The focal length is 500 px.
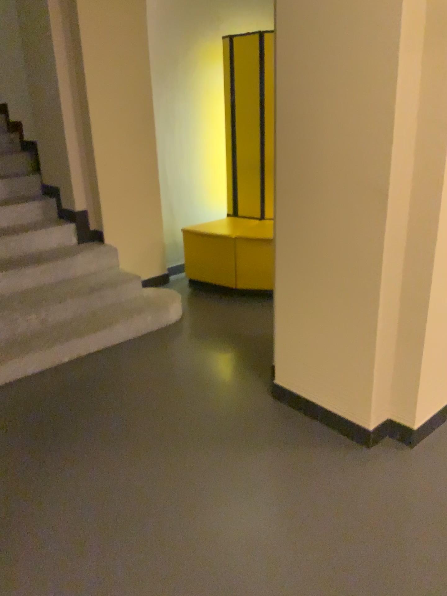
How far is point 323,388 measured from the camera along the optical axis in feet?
7.45

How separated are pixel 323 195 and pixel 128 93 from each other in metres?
2.28

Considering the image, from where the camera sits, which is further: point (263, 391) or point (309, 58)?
point (263, 391)

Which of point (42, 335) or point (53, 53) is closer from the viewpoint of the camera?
point (42, 335)

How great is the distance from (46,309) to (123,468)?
1454mm

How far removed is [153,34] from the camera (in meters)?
3.85

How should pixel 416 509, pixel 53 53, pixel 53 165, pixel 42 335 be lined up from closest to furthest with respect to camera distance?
pixel 416 509
pixel 42 335
pixel 53 53
pixel 53 165

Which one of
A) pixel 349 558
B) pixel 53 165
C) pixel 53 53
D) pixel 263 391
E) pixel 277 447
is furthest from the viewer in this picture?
pixel 53 165

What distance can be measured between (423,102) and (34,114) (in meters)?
3.11

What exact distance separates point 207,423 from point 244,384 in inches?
15.6

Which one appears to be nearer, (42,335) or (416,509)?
(416,509)

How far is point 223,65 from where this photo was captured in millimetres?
4043

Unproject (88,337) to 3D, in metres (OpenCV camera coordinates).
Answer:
(-0.83, 0.28, 3.07)

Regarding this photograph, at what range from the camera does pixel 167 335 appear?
330 centimetres

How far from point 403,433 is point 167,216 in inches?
110

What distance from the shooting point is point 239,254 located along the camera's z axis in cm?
383

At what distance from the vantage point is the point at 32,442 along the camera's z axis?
2271 millimetres

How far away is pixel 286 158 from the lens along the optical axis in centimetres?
208

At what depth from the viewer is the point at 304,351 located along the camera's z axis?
7.51ft

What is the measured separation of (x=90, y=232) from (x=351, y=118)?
2561 millimetres

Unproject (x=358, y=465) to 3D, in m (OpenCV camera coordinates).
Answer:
(0.56, 0.71, 2.04)

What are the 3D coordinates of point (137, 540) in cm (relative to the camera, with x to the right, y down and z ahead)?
(-30, 86, 173)

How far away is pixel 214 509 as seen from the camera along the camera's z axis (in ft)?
6.05
